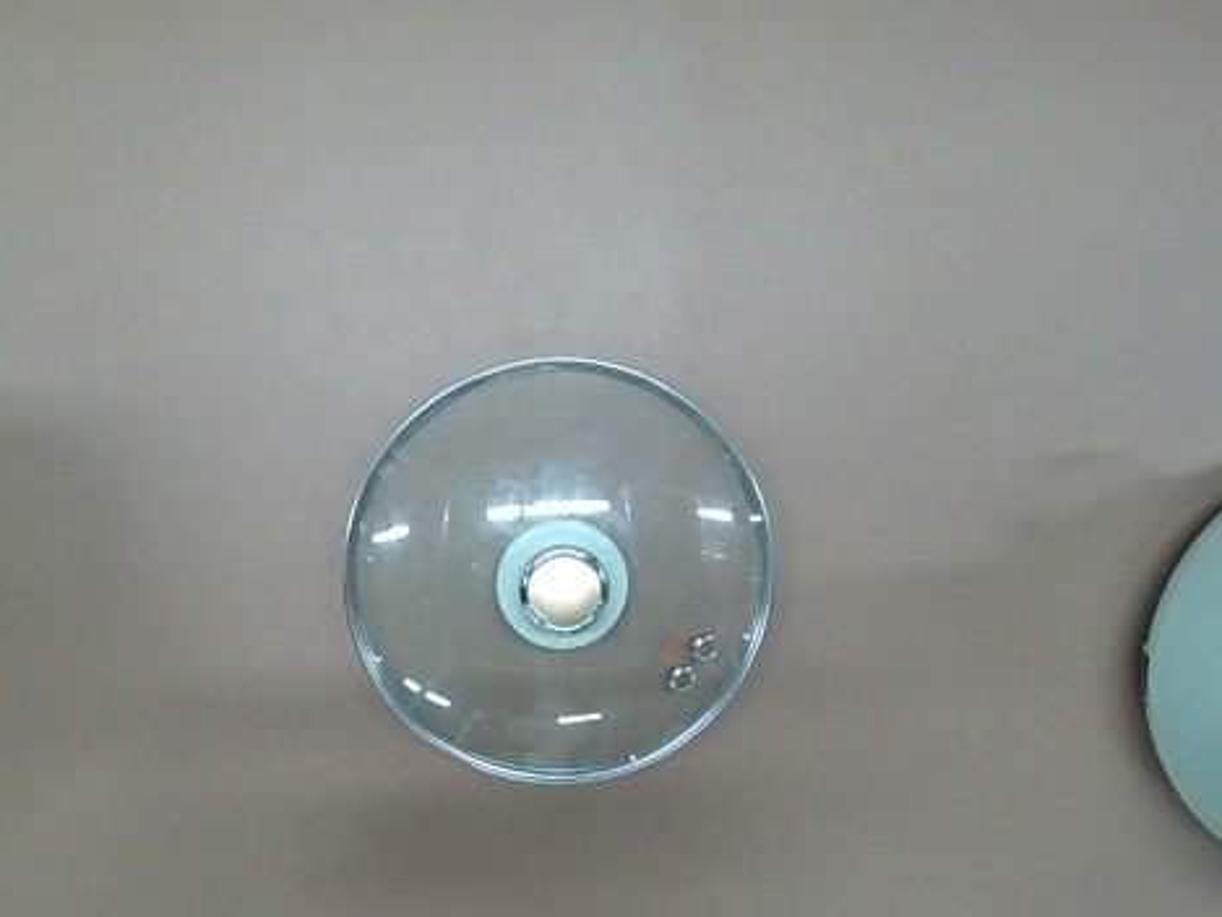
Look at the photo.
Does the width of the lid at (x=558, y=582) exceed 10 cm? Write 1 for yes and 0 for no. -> 1
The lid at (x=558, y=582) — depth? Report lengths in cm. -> 52 cm.
